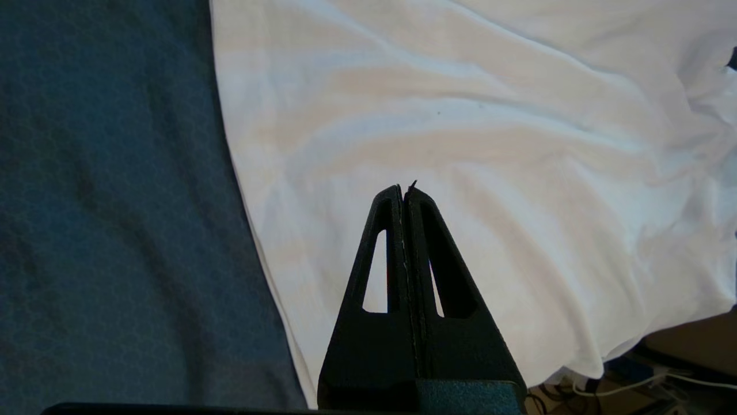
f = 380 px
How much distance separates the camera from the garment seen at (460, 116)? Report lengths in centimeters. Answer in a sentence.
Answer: The camera is 26.9 centimeters from the garment seen at (460, 116).
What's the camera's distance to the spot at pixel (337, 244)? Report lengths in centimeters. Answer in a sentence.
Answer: It's about 23.0 centimeters away.
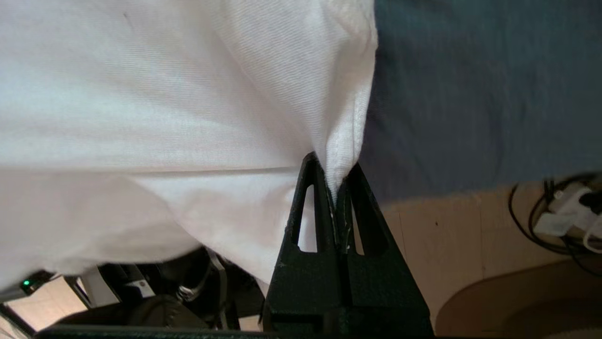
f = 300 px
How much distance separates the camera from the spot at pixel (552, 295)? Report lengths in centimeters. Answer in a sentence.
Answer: The camera is 67.1 centimeters from the spot at pixel (552, 295).
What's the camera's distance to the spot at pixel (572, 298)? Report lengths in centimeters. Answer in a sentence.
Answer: It's about 66.1 centimeters away.
